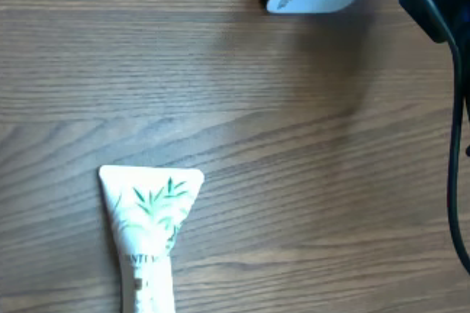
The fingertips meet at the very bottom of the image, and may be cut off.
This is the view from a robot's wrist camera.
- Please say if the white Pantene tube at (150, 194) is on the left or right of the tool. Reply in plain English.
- To reach the white Pantene tube at (150, 194), the hand has to go left.
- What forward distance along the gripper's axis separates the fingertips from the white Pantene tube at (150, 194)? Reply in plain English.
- The gripper's remaining advance to be level with the white Pantene tube at (150, 194) is 242 mm.
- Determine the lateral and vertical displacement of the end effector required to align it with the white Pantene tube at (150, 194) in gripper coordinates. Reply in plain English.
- To center the white Pantene tube at (150, 194) on the tool axis, the gripper moves 68 mm to the left and 124 mm down.
